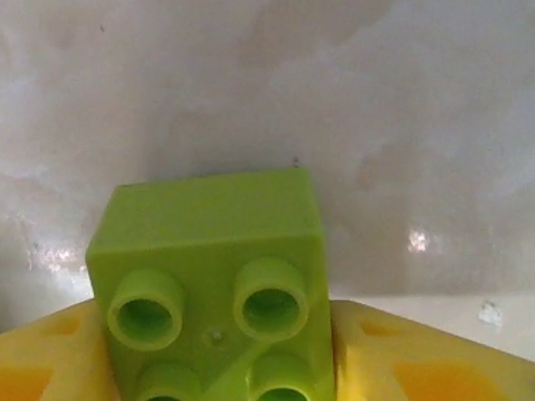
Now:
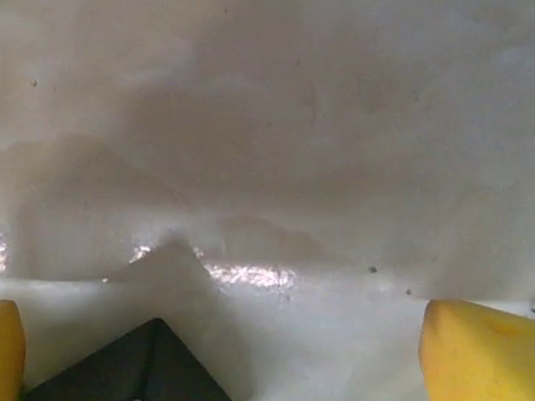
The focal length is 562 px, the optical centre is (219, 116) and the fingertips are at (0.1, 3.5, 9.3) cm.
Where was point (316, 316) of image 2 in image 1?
[69, 273]
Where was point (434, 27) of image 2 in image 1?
out of view
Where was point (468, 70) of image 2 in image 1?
out of view
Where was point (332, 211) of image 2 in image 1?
[54, 153]
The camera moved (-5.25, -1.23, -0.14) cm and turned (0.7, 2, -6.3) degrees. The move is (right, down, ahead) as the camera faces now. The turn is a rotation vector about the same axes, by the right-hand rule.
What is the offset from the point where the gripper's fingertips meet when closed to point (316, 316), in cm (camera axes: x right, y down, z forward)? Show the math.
Match in image 1: (69, 273)
Lens distortion: small
Corrected for the turn = (69, 273) rotated by (-0.7, -2, 6.3) degrees = (30, 263)
Parallax in x = 30 - 316 = -286 px
Pixels from centre = 30 - 219 = -189 px
Depth = (focal length · move right - pixels from centre · move ahead) / parallax = (562 · (-5.25) - (-189) · (-0.14)) / (-286) = (-2950.5 - 26.46) / (-286) = -2976.96 / (-286) = 10.4 cm
Right of the camera = (x - centre x) · depth / focal length = (316 - 219) · 10.4 / 562 = 1.8 cm
Down from the camera = (y - centre y) · depth / focal length = (316 - 116) · 10.4 / 562 = 3.7 cm
Offset = (right, down, depth) - fingertips = (1.8, 3.7, 10.4) - (0.1, 3.5, 9.3) = (1.7, 0.2, 1.1) cm
Would closing now pinch that exact spot? maybe
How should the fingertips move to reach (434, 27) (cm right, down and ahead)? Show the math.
Match in image 1: out of view, so can't triangulate
Estimated depth ≈ 8.8 cm
Right of the camera = (x - centre x) · depth / focal length = (434 - 219) · 8.8 / 562 = 3.4 cm
Down from the camera = (y - centre y) · depth / focal length = (27 - 116) · 8.8 / 562 = -1.4 cm
Offset = (right, down, depth) - fingertips = (3.4, -1.4, 8.8) - (0.1, 3.5, 9.3) = (3.3, -4.9, -0.5) cm
Would closing now pinch that exact spot? no
